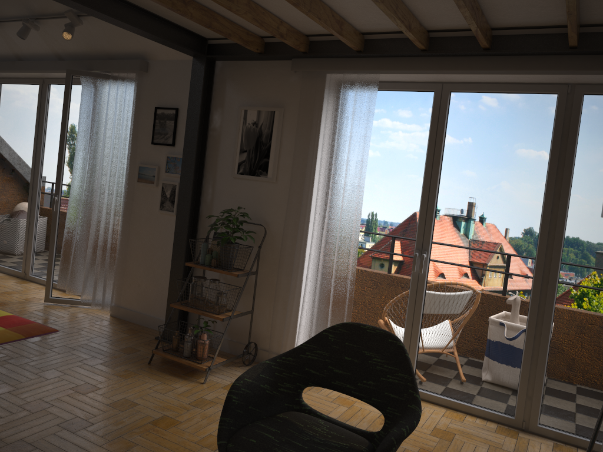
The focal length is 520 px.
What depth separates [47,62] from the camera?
524 centimetres

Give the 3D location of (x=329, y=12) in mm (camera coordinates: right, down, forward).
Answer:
(166, -1137, 3101)

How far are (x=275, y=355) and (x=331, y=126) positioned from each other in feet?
5.81

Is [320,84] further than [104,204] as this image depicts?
No

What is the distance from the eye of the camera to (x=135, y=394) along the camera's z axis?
10.7 ft

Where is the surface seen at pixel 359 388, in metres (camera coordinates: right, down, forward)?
(0.25, 0.78, 2.22)

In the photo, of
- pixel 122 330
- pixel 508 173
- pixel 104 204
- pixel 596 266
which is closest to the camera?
pixel 596 266

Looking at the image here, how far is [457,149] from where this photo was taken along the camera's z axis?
363 centimetres

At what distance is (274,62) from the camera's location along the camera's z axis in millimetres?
4078

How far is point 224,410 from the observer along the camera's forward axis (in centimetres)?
208

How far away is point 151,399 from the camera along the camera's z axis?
10.6 feet

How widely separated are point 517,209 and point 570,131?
0.58 metres

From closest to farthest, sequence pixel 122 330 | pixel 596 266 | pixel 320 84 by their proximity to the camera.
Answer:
pixel 596 266 → pixel 320 84 → pixel 122 330

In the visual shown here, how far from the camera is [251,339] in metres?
4.13

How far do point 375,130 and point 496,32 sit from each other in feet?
3.57

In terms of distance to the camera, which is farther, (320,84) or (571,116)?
(320,84)

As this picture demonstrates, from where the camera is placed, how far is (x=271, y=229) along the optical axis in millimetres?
4063

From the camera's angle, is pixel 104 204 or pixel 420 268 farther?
pixel 104 204

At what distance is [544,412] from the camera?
3.34m

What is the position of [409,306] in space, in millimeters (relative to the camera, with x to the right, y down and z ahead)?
(778, 738, 3756)

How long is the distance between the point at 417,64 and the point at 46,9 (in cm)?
344

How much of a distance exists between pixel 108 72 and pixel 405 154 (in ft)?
9.67

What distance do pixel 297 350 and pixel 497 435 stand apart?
1718mm
